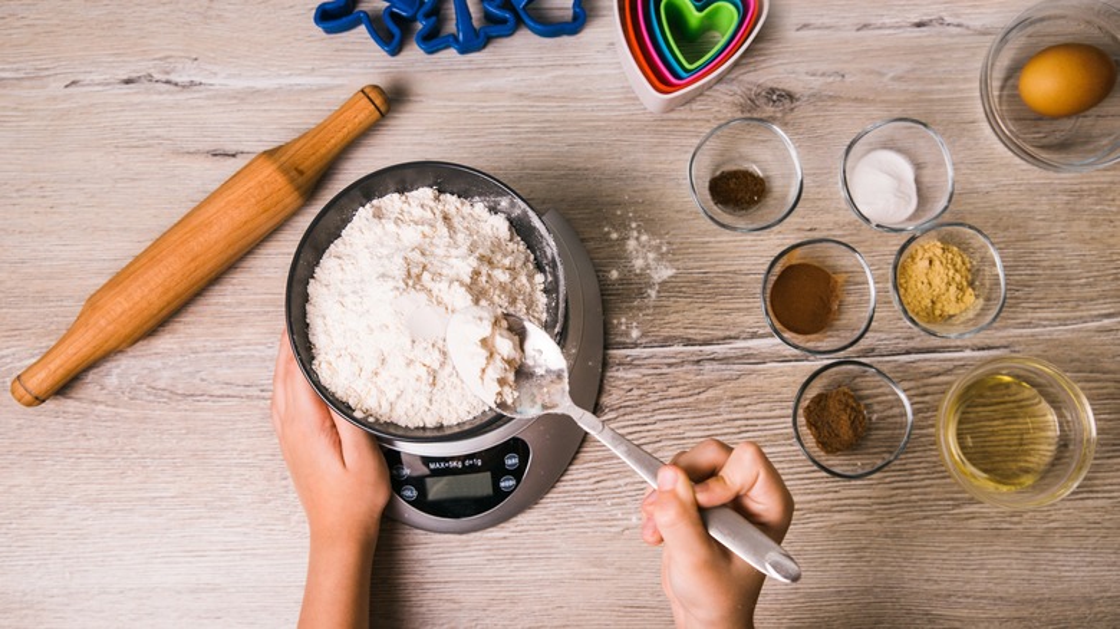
The distance separating the rolling pin at pixel x=198, y=246 and the baking ingredient bowl at pixel x=409, y=183 is roughly 13.8 cm.
The digital kitchen scale at pixel x=513, y=444 sits 56.4 cm from the camera.
Comparing how far the metal measuring spoon at pixel x=556, y=399 and the glass bowl of dark spice at pixel x=852, y=420 are from the camera, the nearer is the metal measuring spoon.
The actual distance between the glass bowl of dark spice at pixel x=852, y=420 and the glass bowl of oil at pixel x=1017, y=432 is close to 10.5 cm.
The segment joining the metal measuring spoon at pixel x=556, y=399 and the digital kitchen scale at pixel x=513, y=444 has a length of 7.5 cm.
The vector from pixel x=1013, y=137 to pixel x=800, y=91 has a length of 13.4 cm.
The distance separating pixel x=444, y=524 and pixel x=876, y=348 is roughly 28.3 cm.
